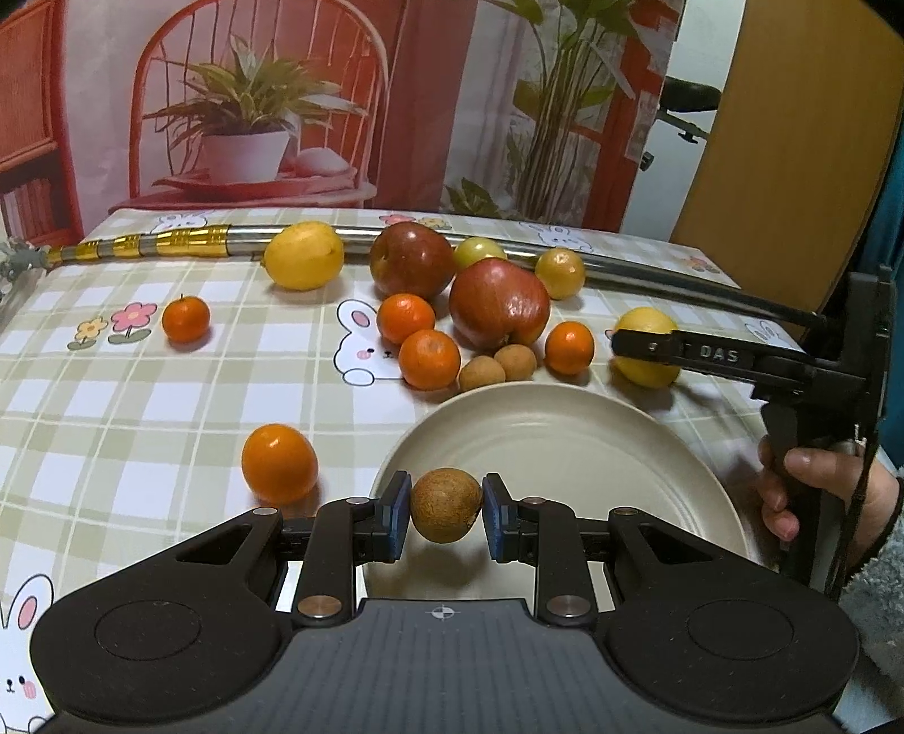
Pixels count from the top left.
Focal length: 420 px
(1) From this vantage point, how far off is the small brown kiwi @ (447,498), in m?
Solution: approximately 0.136 m
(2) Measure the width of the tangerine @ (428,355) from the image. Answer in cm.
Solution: approximately 3.7 cm
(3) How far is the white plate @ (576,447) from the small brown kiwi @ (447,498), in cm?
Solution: approximately 12.2 cm
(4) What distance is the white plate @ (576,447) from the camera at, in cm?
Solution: approximately 23.2 cm
